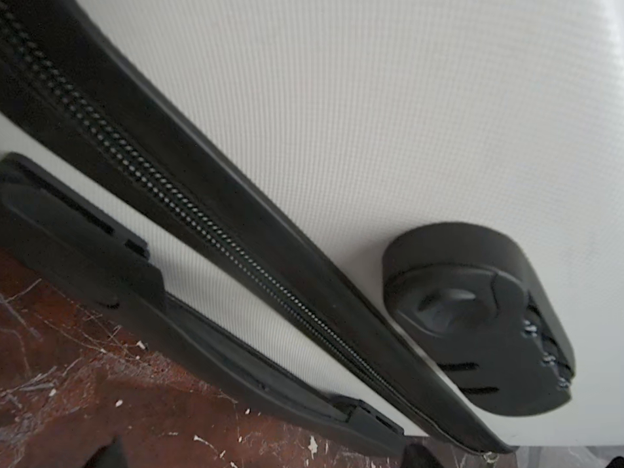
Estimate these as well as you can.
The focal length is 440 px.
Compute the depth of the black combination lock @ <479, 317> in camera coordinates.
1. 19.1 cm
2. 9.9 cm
2
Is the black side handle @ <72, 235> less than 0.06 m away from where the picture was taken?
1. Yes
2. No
2
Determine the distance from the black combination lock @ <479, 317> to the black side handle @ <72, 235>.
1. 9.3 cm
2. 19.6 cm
1
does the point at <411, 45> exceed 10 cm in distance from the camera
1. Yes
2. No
2
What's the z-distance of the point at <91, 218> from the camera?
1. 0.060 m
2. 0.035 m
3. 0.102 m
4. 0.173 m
3
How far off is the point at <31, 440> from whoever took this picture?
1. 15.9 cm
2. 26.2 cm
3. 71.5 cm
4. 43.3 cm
1
